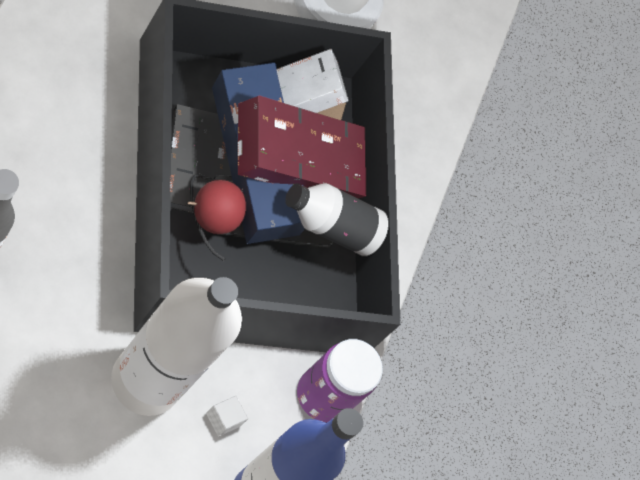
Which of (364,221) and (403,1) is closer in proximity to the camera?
(364,221)

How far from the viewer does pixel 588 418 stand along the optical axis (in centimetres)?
337.9

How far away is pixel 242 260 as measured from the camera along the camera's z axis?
2504mm

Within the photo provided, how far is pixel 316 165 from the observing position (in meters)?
2.44

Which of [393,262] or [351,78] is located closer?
[393,262]

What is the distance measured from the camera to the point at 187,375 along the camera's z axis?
2254 millimetres

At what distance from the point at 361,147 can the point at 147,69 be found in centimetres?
28.6

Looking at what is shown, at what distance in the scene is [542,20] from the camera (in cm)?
366.2

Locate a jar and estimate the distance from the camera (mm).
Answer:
[339, 379], 2359 mm

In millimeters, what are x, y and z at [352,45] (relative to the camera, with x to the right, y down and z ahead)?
(42, -250, 2577)

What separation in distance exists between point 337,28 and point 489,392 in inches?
38.68

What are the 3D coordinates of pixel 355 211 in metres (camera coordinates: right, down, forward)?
(0.043, -0.034, 2.406)

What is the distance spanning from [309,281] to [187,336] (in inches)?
14.96

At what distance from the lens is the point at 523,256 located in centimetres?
345.6

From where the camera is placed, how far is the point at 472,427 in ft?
10.81

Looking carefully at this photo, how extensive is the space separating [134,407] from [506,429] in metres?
1.09

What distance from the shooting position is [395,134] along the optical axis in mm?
2656

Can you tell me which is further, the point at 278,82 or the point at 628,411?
the point at 628,411
